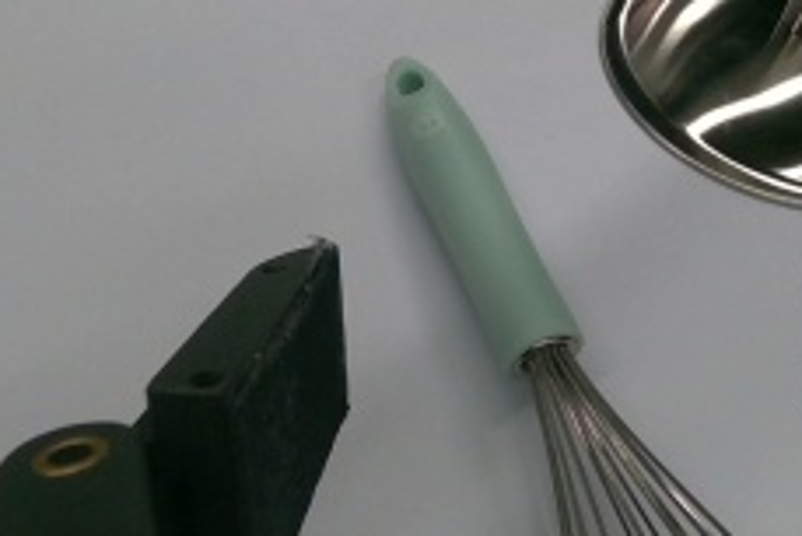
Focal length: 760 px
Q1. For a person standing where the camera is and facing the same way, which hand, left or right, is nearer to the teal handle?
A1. right

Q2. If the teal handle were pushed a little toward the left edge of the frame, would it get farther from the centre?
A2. no

